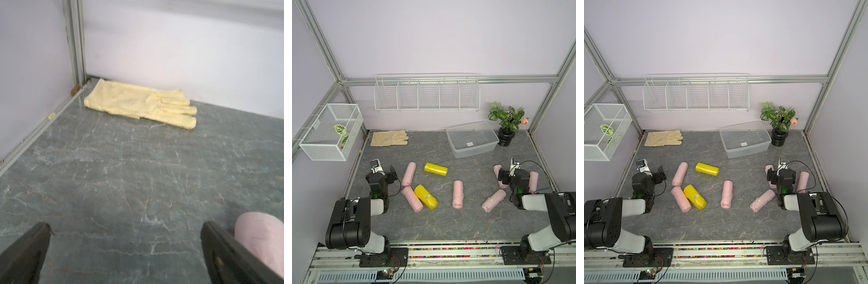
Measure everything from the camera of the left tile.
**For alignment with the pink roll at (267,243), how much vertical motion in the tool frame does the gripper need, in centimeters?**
Roughly 5.7 cm down.

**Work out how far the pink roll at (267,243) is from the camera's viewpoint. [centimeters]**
The camera is 14.5 cm from the pink roll at (267,243).

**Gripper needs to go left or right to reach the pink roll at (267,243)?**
Hmm, right.

